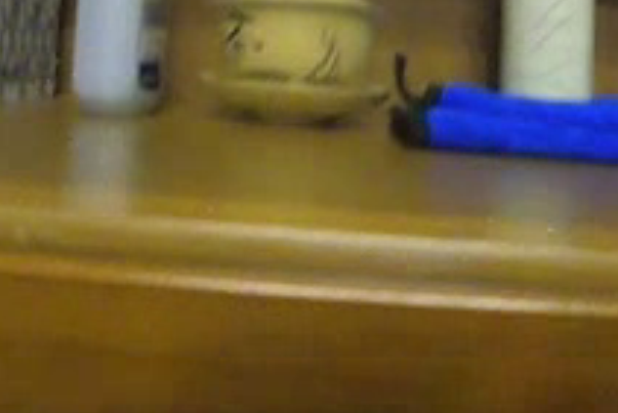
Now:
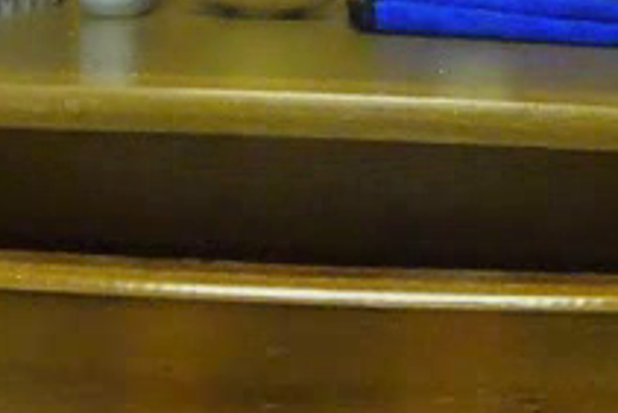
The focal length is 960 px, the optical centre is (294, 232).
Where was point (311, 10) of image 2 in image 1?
[348, 118]
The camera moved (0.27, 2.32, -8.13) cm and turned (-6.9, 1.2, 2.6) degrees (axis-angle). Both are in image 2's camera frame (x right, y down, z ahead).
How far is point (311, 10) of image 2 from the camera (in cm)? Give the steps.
In image 1: (348, 118)
Lens distortion: too large to triangulate
Estimated depth ≈ 49.0 cm
